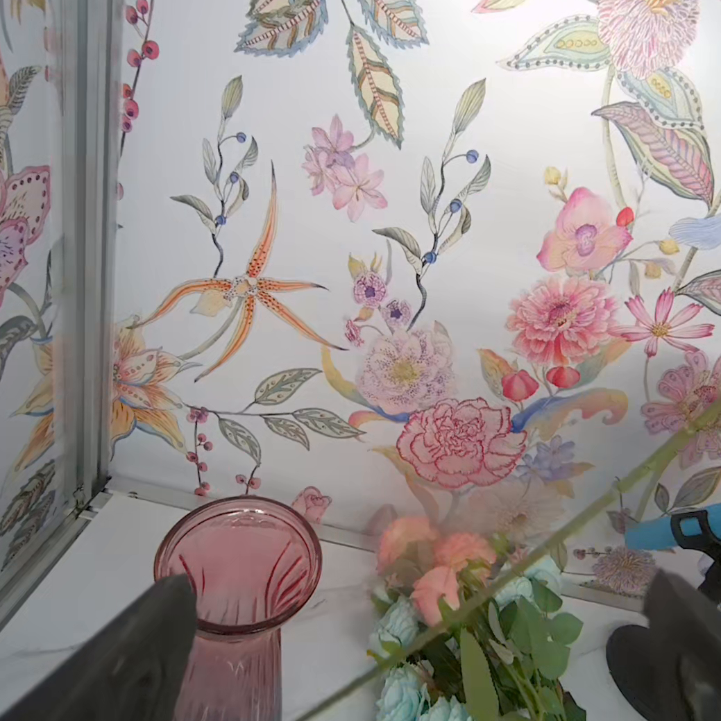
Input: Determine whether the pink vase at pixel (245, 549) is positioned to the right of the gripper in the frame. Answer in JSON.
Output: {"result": false}
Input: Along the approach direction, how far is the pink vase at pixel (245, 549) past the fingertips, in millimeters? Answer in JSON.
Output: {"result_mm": 158}
